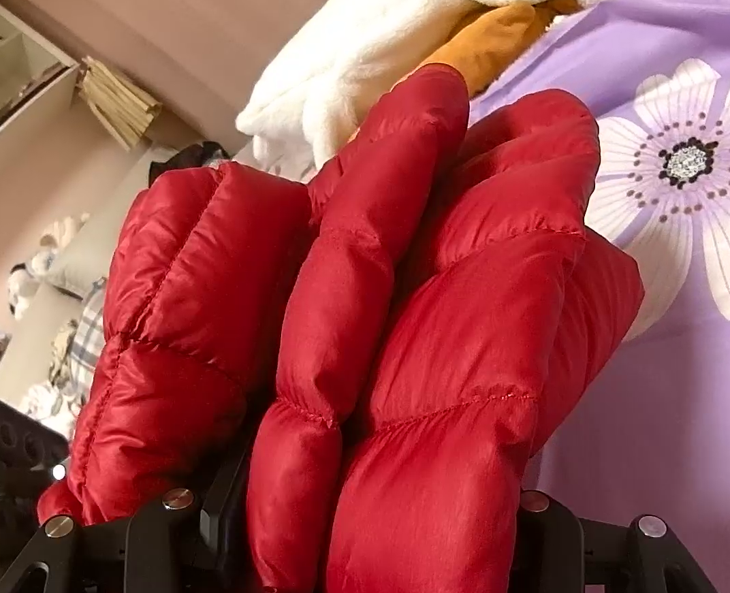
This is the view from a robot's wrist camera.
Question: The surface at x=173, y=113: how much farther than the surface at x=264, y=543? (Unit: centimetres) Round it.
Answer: approximately 141 centimeters

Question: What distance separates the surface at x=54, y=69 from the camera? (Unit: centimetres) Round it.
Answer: approximately 119 centimeters

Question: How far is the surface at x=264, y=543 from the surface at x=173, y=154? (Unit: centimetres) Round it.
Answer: approximately 175 centimeters

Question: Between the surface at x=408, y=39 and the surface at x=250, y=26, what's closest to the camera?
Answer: the surface at x=408, y=39

